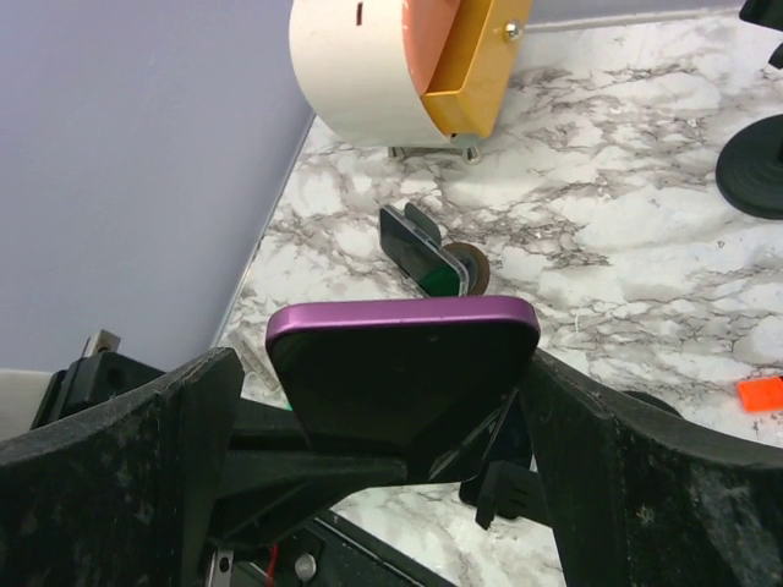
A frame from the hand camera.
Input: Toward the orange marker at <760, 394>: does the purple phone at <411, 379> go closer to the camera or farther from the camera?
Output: farther
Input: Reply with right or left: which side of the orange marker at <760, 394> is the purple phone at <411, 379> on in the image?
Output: left
